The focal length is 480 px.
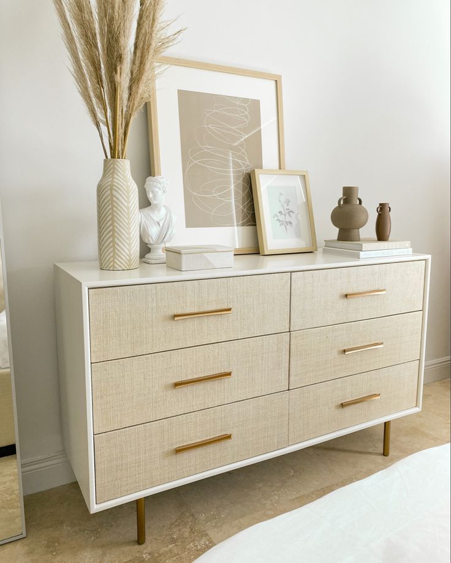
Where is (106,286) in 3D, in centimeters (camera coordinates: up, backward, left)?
(-1, -125, 31)

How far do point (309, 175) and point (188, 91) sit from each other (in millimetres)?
674

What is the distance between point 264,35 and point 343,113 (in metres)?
0.53

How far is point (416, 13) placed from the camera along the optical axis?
7.75 feet

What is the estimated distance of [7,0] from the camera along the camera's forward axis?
1476 millimetres

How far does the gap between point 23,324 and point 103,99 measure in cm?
78

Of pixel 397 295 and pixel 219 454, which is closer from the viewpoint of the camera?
pixel 219 454

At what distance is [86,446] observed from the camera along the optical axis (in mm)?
1318

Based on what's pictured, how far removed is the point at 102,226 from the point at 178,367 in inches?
19.2

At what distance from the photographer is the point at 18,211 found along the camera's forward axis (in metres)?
1.56

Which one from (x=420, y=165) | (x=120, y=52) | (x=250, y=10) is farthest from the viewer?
(x=420, y=165)

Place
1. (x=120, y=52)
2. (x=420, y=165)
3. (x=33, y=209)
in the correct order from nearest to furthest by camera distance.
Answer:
(x=120, y=52), (x=33, y=209), (x=420, y=165)

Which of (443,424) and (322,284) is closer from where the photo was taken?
(322,284)

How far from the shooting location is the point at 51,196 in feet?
5.27

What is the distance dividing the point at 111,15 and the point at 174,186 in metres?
0.61

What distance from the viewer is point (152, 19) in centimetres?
138

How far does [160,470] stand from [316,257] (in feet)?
3.07

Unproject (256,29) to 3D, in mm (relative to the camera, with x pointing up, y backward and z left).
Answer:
(1019, -1924, -125)

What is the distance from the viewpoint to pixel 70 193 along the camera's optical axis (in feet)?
5.37

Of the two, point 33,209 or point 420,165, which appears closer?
point 33,209

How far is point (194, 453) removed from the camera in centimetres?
146

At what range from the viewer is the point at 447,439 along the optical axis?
2090 mm

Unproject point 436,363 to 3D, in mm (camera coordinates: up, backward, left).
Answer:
(-471, -2736, -1211)
